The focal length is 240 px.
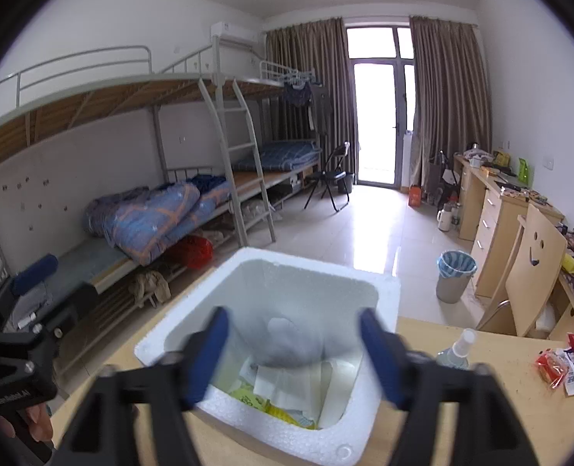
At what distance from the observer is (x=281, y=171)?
2.770 metres

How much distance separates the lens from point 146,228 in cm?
112.1

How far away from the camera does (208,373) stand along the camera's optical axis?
0.078 metres

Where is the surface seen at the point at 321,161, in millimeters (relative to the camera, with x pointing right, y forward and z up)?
(502, 3427, 1072)

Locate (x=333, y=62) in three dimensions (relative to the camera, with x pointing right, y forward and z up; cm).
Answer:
(64.2, 271.5, 247.0)

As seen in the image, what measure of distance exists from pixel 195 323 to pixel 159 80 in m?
1.588

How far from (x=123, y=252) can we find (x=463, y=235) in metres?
2.820

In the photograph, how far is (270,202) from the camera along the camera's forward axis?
2756mm

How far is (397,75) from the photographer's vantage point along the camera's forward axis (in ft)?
8.330

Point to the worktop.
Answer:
(530, 416)

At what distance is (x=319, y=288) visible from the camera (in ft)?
0.757

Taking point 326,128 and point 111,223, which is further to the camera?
point 326,128

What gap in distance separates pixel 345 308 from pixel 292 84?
107.58 inches

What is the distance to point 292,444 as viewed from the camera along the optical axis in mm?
87

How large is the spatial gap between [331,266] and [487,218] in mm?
1623

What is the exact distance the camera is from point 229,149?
1597 mm

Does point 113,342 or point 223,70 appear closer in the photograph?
point 113,342
